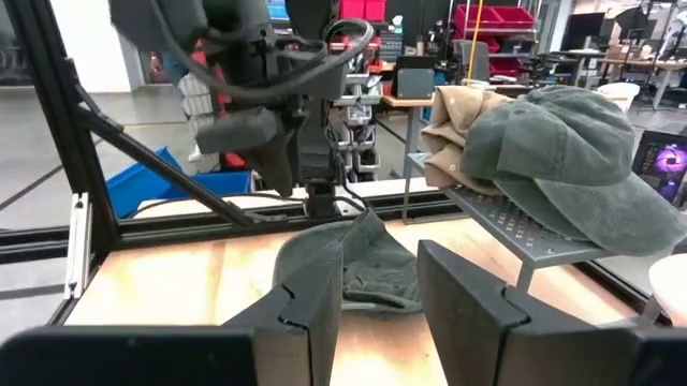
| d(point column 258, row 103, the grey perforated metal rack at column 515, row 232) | 298 mm |
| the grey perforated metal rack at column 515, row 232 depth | 376 mm |
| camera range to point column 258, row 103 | 286 mm |
